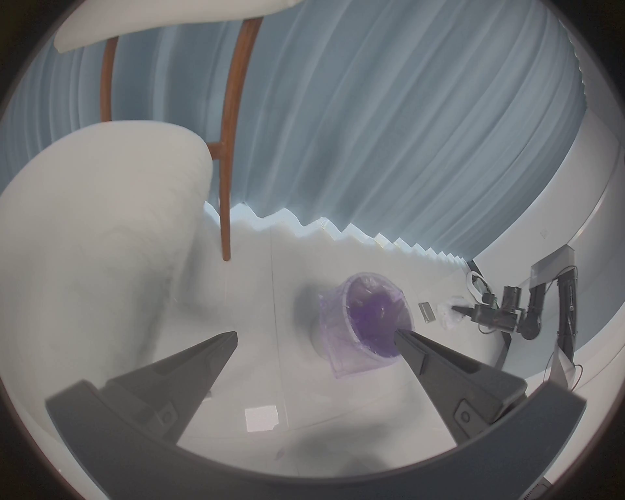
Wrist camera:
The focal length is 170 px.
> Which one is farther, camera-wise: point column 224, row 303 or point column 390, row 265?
point column 390, row 265
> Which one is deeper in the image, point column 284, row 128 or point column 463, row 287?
point column 463, row 287
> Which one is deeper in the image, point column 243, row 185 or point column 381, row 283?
point column 243, row 185
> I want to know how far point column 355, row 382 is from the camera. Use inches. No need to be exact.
18 in
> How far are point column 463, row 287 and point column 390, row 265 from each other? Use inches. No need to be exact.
42 in
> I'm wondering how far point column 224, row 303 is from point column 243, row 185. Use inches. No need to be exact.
18 in
